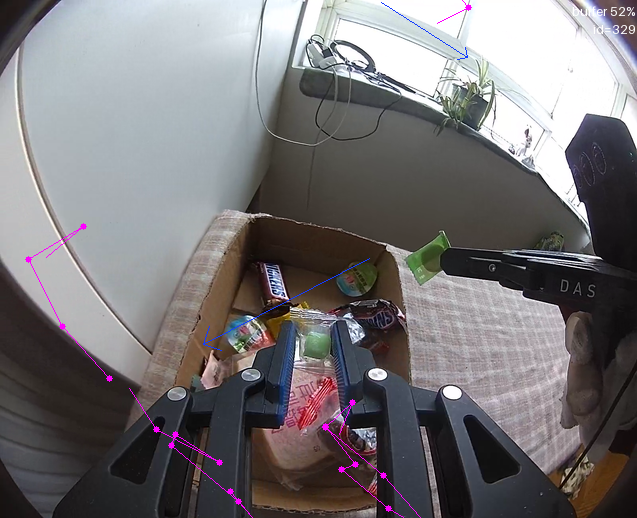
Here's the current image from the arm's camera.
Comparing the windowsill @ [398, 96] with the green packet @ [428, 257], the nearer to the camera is the green packet.
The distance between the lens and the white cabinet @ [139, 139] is 13.0 cm.
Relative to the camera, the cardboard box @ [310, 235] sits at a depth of 27.4 cm.
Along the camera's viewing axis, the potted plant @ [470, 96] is 45.1 cm out.
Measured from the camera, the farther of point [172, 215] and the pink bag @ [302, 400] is point [172, 215].
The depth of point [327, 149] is 62.8 cm.
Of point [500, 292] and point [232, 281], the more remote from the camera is point [500, 292].
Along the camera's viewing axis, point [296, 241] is 28.0 cm out.
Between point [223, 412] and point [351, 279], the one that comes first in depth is point [223, 412].
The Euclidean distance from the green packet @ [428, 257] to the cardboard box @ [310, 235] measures 14.0 cm.
